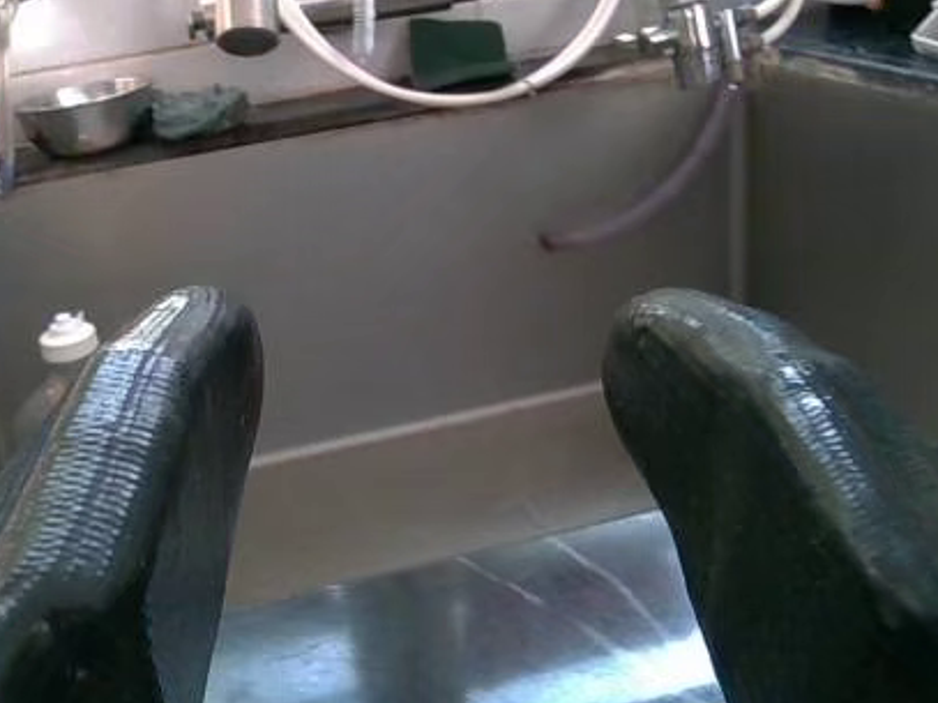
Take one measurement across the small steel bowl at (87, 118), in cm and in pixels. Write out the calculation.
Actual span ~ 7.4 cm
Edge pixels: (24, 128), (149, 109)
Span in pixels = sqrt((149 - 24)**2 + (128 - 109)**2) = 126 px
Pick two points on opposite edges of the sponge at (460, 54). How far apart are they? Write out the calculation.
Actual span ~ 6.1 cm
Edge pixels: (411, 54), (505, 54)
Span in pixels = 505 - 411 = 94 px
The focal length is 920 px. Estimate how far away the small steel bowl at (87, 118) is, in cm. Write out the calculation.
Depth = focal length * actual span / span in pixels = 920 * 7.4 / 126 = 54.0 cm
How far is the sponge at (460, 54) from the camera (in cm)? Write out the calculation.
Depth = focal length * actual span / span in pixels = 920 * 6.1 / 94 = 59.7 cm
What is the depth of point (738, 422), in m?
0.074
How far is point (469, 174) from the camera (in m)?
0.579
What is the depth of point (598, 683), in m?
0.127
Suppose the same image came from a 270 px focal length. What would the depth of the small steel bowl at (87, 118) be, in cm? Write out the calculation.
Depth = focal length * actual span / span in pixels = 270 * 7.4 / 126 = 15.9 cm
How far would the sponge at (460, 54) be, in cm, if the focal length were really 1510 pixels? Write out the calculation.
Depth = focal length * actual span / span in pixels = 1510 * 6.1 / 94 = 98.0 cm
